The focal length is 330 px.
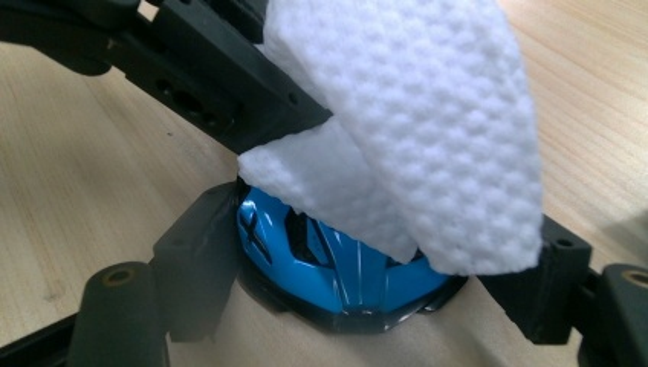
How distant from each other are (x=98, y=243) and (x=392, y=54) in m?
0.105

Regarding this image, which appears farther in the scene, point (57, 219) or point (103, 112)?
point (103, 112)

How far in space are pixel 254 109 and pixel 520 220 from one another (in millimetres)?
54

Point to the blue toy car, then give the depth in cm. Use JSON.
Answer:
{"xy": [336, 259], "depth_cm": 7.6}

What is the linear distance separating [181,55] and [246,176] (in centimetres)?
2.8

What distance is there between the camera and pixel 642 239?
108mm

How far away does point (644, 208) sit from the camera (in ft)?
0.374

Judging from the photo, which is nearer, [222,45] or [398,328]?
[222,45]

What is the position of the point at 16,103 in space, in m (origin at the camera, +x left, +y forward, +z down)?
(0.126, 0.135, -0.033)

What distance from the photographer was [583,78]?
0.147 metres

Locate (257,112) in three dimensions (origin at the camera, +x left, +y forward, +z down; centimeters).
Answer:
(1.4, 7.0, -1.5)

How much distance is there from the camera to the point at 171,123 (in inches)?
5.15

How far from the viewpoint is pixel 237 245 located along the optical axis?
80 millimetres

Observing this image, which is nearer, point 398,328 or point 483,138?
point 483,138

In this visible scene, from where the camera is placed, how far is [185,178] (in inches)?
4.64

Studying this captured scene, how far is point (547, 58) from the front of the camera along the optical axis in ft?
0.505

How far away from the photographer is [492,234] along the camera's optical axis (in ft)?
0.182

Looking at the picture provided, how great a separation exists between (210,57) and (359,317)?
62 mm
